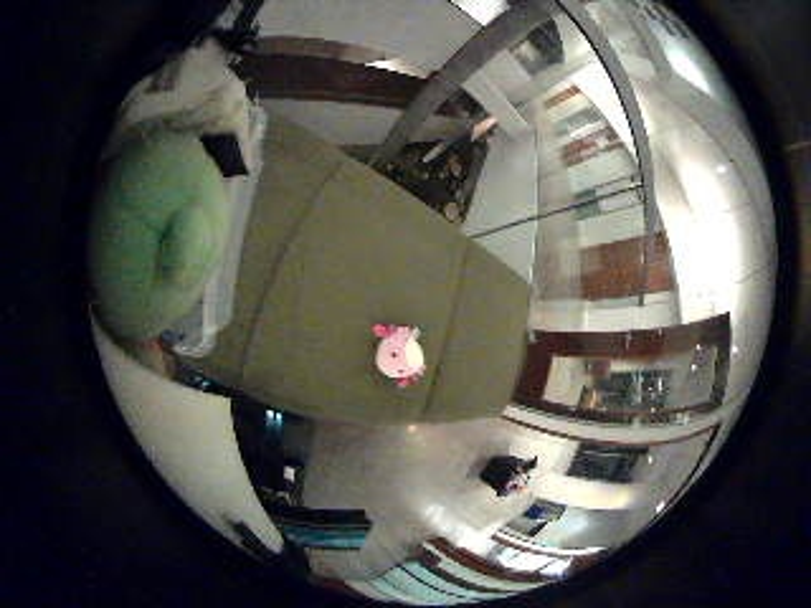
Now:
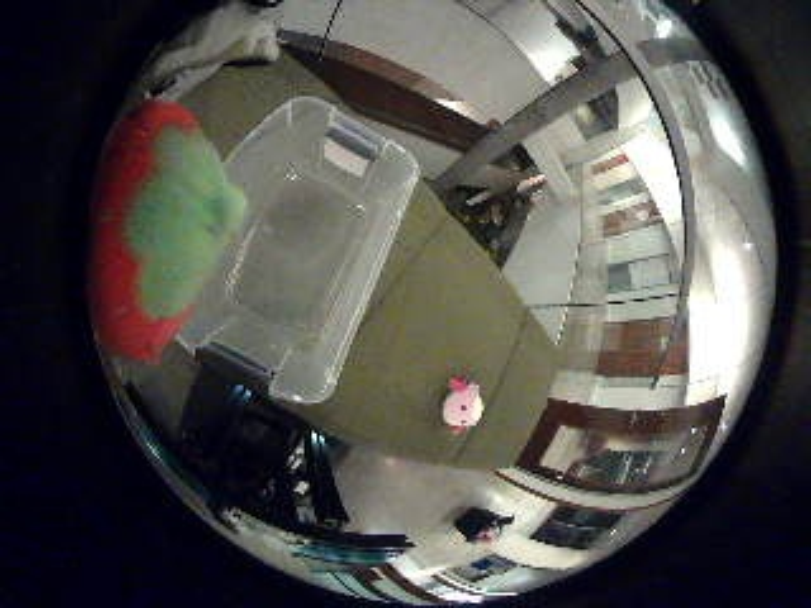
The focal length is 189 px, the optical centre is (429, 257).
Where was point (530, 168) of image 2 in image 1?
[479, 111]
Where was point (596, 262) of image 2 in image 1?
[561, 191]
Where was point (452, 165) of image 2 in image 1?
[395, 125]
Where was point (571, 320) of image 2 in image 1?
[542, 250]
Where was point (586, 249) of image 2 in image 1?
[548, 181]
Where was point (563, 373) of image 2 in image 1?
[544, 303]
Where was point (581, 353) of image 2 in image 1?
[560, 281]
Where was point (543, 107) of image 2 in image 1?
[477, 48]
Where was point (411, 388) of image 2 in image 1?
[337, 344]
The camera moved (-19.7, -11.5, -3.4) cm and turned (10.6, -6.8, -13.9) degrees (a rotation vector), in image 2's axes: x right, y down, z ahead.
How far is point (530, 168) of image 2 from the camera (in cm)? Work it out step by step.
In image 1: (479, 111)
Lens distortion: too large to triangulate
Estimated depth ≈ 504.2 cm
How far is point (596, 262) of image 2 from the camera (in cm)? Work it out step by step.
In image 1: (561, 191)
Lens distortion: too large to triangulate
Estimated depth ≈ 241.1 cm
